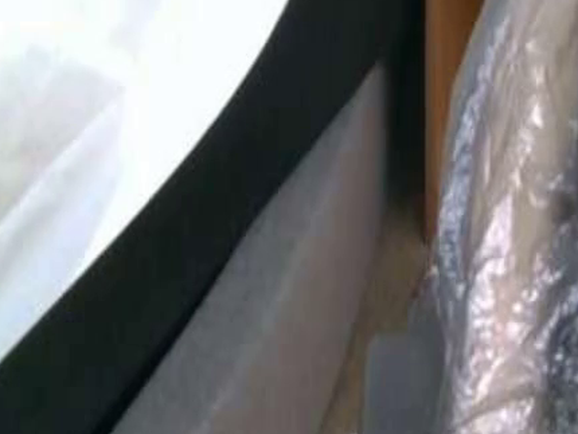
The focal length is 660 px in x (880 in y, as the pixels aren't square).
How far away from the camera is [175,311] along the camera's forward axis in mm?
452

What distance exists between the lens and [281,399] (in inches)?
20.29

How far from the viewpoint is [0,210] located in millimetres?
221

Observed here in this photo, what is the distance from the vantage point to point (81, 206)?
0.788 ft

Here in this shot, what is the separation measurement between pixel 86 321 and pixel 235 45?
177mm

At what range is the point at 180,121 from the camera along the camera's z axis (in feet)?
0.841

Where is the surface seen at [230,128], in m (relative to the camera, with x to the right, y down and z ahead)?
(-0.036, -0.042, 0.444)

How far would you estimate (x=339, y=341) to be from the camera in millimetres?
620

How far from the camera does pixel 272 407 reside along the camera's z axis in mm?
501

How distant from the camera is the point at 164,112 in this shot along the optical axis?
253 millimetres

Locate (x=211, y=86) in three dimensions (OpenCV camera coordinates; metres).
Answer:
(-0.028, -0.036, 0.259)

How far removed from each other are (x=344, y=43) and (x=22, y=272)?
1.159 feet

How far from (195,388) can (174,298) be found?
4.6 cm

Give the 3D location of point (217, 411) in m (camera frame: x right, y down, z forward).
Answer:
(-0.045, 0.095, 0.433)

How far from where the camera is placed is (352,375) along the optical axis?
64.6cm
